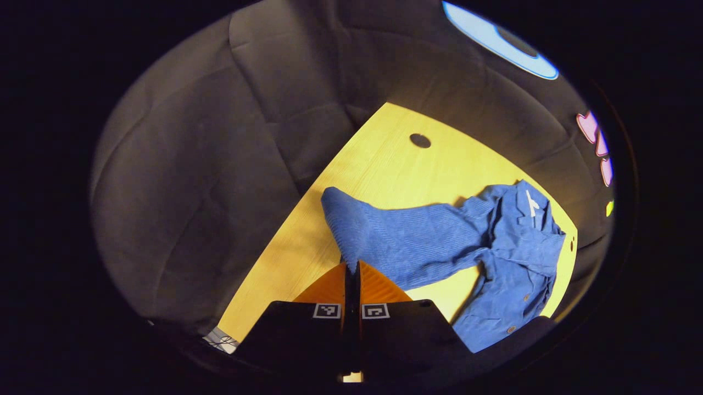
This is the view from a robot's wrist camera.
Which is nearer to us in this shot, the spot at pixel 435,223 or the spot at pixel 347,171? Out of the spot at pixel 435,223 and the spot at pixel 347,171, closest to the camera is the spot at pixel 435,223.
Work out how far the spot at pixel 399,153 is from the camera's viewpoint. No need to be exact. The spot at pixel 399,153 lies at roughly 36 cm from the camera.
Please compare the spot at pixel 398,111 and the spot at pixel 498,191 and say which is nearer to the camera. The nearer to the camera, of the spot at pixel 398,111 and the spot at pixel 498,191, is the spot at pixel 498,191.
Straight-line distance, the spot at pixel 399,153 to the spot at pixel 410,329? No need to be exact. The Euclidean distance from the spot at pixel 399,153 to the spot at pixel 410,329 measures 37 cm.
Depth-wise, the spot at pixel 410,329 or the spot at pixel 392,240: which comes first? From the camera's viewpoint, the closer of the spot at pixel 410,329 and the spot at pixel 392,240 is the spot at pixel 410,329.
